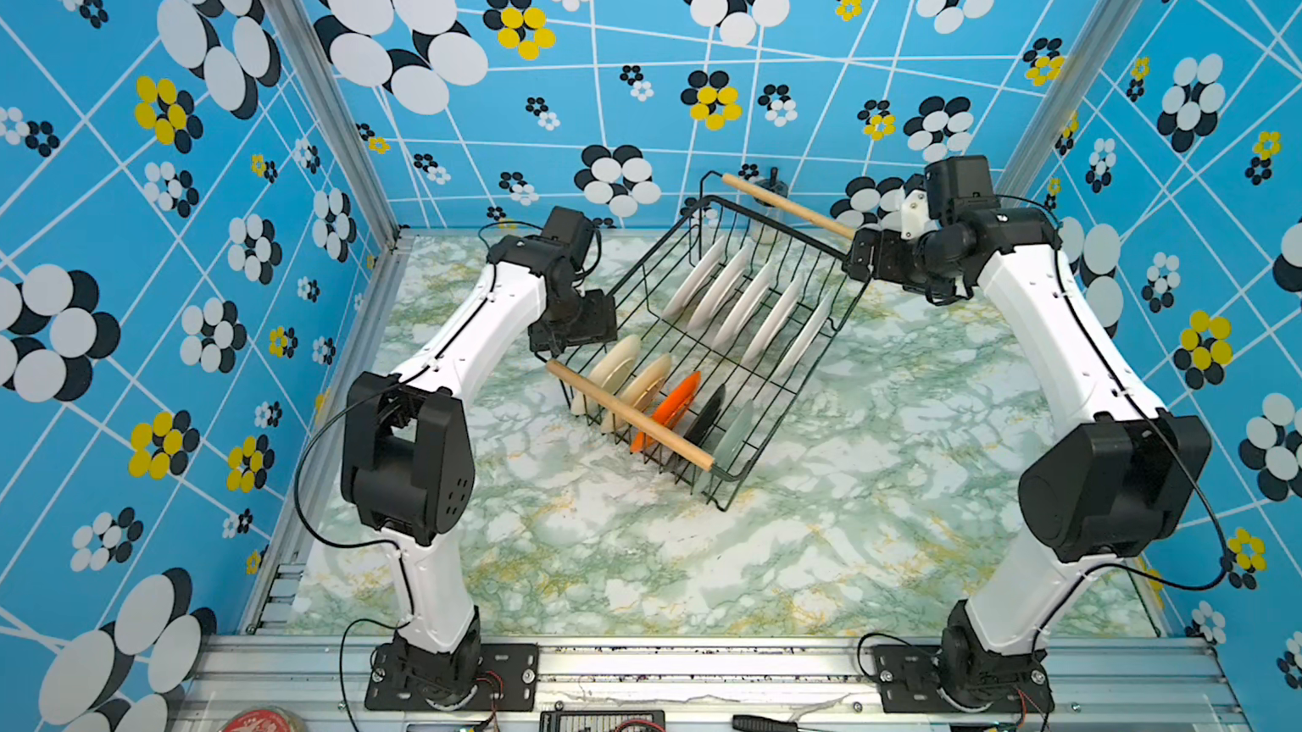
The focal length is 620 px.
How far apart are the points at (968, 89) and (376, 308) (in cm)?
109.1
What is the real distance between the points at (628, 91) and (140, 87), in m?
0.639
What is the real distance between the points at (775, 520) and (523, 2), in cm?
83.4
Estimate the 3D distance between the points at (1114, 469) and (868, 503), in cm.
46.3
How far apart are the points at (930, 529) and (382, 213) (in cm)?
107.8
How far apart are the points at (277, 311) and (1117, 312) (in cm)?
123.8
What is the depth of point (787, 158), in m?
1.132
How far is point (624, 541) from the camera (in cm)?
85.8
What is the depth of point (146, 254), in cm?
69.0
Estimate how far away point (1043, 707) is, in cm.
72.7
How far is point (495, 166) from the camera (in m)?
1.160
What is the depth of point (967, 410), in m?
0.980
